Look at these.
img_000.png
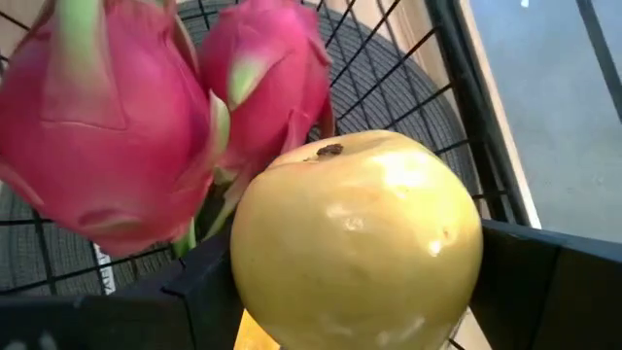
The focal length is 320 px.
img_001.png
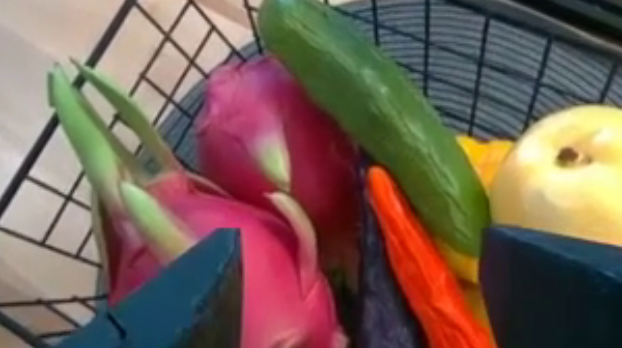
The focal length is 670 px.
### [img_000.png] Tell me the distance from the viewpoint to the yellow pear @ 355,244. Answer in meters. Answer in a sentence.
Looking through the camera, the yellow pear @ 355,244 is about 0.064 m away.

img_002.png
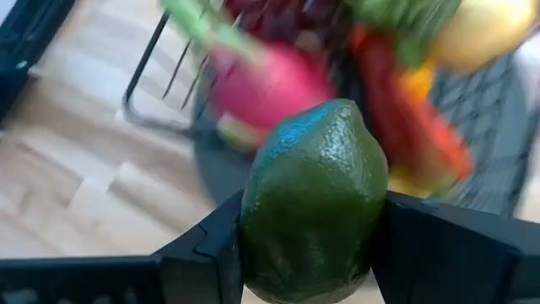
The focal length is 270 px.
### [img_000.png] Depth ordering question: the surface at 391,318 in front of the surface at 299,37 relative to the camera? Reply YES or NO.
YES

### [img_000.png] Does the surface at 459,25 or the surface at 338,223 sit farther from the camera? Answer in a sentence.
Of the surface at 459,25 and the surface at 338,223, the more remote from the camera is the surface at 459,25.

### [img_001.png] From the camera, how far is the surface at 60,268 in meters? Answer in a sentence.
The surface at 60,268 lies at roughly 0.448 m from the camera.

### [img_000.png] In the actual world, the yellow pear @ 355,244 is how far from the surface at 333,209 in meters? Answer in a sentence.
The estimated distance from the surface at 333,209 to the yellow pear @ 355,244 is 0.008 m.

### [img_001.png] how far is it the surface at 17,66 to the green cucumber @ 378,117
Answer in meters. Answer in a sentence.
Measured point to point, the surface at 17,66 and the green cucumber @ 378,117 are 0.330 m apart.

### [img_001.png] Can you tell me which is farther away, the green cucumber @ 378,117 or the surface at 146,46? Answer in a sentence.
When the green cucumber @ 378,117 and the surface at 146,46 are compared by camera distance, the farther is the surface at 146,46.

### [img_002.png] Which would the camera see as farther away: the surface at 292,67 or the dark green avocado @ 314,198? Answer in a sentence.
Between the surface at 292,67 and the dark green avocado @ 314,198, the more distant from the lens is the surface at 292,67.

